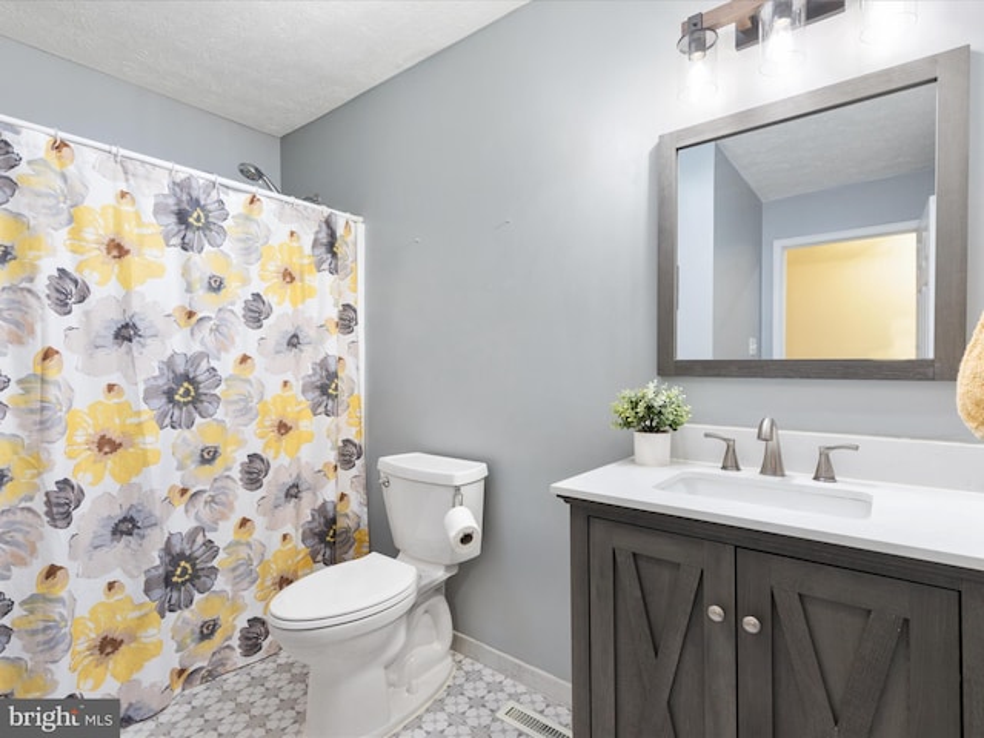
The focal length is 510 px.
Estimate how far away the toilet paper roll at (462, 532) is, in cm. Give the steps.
Edges: (461, 505), (461, 553)
Actual size ≈ 16.1 cm
Size in pixels = 553 − 505 = 48 px
Depth = focal length × actual size ÷ size in pixels = 510 × 16.1 ÷ 48 = 171.1 cm
